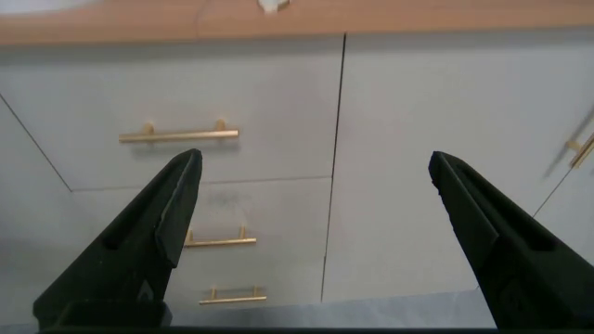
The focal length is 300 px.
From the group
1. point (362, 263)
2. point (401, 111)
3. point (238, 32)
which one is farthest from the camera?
point (362, 263)

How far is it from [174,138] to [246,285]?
49.9cm

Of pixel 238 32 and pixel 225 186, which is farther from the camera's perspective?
pixel 225 186

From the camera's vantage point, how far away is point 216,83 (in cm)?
36.2

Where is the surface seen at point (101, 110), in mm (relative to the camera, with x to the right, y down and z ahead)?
(-236, -67, 368)

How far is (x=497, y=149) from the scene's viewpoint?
0.494 metres

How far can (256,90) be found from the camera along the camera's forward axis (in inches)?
14.74

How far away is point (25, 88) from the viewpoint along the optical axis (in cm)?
33.6

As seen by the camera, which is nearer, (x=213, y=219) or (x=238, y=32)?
(x=238, y=32)

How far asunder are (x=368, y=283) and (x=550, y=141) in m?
0.558

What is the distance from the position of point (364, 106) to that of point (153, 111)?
10.74 inches

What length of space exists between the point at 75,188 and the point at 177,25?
318mm

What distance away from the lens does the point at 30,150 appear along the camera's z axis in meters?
0.398

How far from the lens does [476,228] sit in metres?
0.092

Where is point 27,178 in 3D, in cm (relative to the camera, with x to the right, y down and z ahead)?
(-38.4, 1.9, 43.2)

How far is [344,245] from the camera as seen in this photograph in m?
0.674

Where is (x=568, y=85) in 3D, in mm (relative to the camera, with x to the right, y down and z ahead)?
(370, -108, 407)

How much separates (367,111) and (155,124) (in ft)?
0.924

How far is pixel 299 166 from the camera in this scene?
478 mm

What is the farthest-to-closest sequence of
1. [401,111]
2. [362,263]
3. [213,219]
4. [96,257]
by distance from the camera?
[362,263] → [213,219] → [401,111] → [96,257]

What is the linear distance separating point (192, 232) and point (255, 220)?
121 mm

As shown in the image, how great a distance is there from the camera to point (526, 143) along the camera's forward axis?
48.6cm
